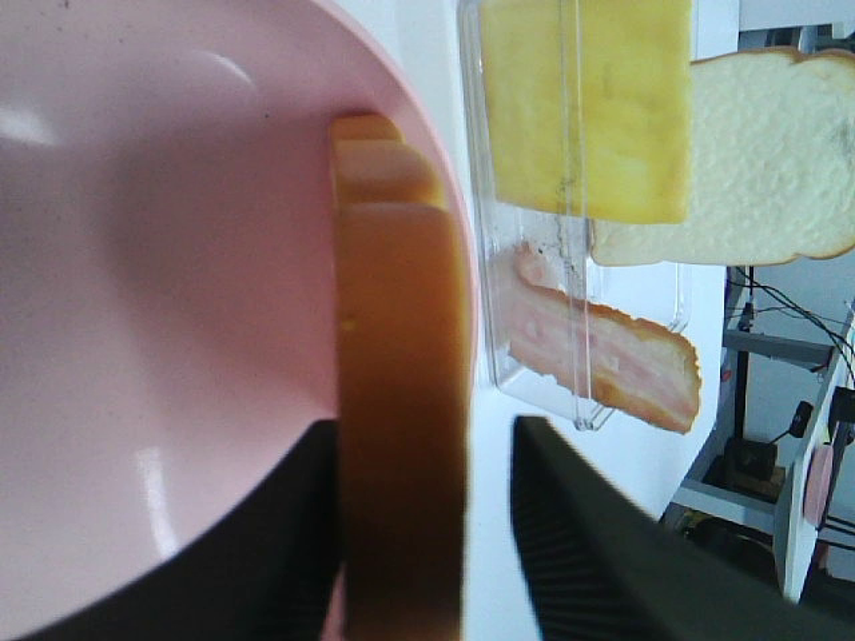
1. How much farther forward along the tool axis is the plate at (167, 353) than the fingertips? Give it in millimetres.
The plate at (167, 353): 55 millimetres.
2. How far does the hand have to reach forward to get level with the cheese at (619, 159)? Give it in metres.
The cheese at (619, 159): 0.132 metres.
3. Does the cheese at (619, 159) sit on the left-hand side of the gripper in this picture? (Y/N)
N.
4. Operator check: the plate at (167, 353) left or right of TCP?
Going by the photo, left.
